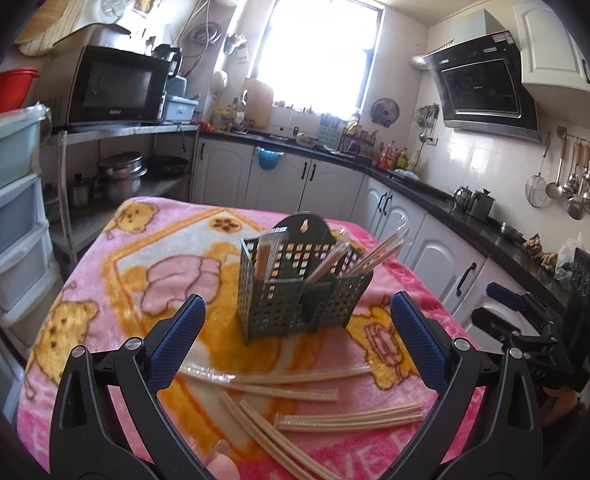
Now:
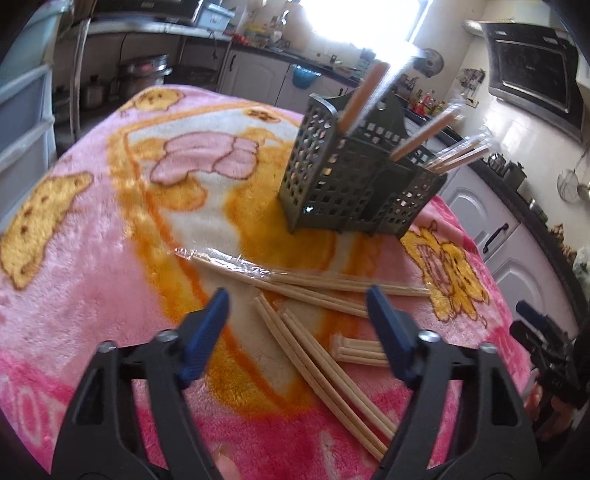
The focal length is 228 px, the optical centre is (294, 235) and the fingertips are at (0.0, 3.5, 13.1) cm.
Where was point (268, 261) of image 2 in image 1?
[229, 368]
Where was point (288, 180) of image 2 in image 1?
[239, 304]
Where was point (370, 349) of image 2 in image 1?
[305, 421]
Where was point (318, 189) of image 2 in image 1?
[257, 315]
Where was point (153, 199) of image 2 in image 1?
[146, 327]
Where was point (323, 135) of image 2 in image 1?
[249, 280]
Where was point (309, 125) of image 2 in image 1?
[243, 268]
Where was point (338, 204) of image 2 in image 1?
[277, 320]
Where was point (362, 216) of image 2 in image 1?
[302, 320]
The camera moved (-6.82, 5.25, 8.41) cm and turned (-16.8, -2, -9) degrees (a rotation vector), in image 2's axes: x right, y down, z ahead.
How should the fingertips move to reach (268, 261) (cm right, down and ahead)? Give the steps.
In image 1: (229, 368)
Lens distortion: too large to triangulate
Depth ≈ 19.2 cm
Right of the camera = (x − centre x) × depth ÷ focal length = (268 − 294) × 19.2 ÷ 228 = -2.2 cm
Down from the camera = (y − centre y) × depth ÷ focal length = (261 − 235) × 19.2 ÷ 228 = 2.2 cm
From the fingertips = (right, down, depth) − fingertips = (-2.2, 2.2, 19.2) − (0.0, 3.5, 13.1) = (-2.2, -1.3, 6.1) cm
Between the fingers? no
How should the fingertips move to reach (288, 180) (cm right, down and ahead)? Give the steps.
In image 1: (239, 304)
Lens distortion: too large to triangulate
Depth ≈ 24.2 cm
Right of the camera = (x − centre x) × depth ÷ focal length = (288 − 294) × 24.2 ÷ 228 = -0.6 cm
Down from the camera = (y − centre y) × depth ÷ focal length = (180 − 235) × 24.2 ÷ 228 = -5.8 cm
From the fingertips = (right, down, depth) − fingertips = (-0.6, -5.8, 24.2) − (0.0, 3.5, 13.1) = (-0.6, -9.3, 11.1) cm
Between the fingers? no
